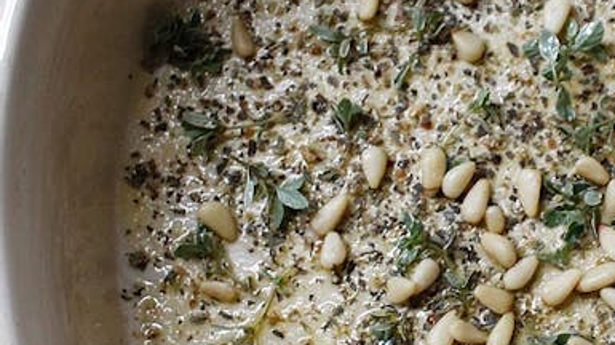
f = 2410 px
How far is the thyme sprig seen at (566, 58) from me, looking through this camera, in millimetres?

455

Guess how far the spot at (166, 128) is from the lens. (in millimetres)

457

Check whether the distance from the camera to the spot at (283, 3) is below 220 millimetres. (yes/no)

No

Say how far the spot at (310, 331) is from the spot at (283, 3). (in millimetres)

65

distance from camera to the spot at (310, 331), in millimetres?

446

From the viewpoint of this shot, is the spot at (353, 51) under 700 millimetres away? (yes/no)

Yes

